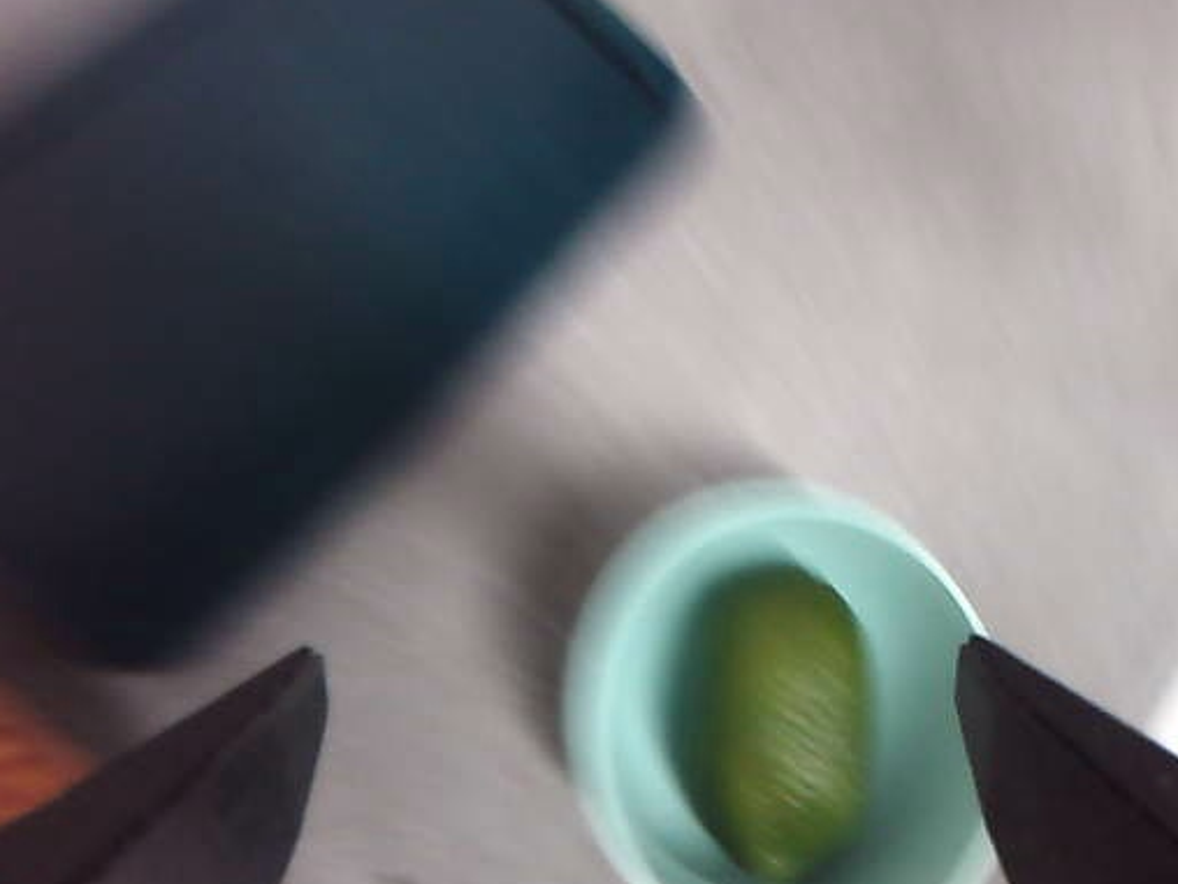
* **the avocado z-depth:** 0.291 metres
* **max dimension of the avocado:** 0.086 metres
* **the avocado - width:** 0.047 metres
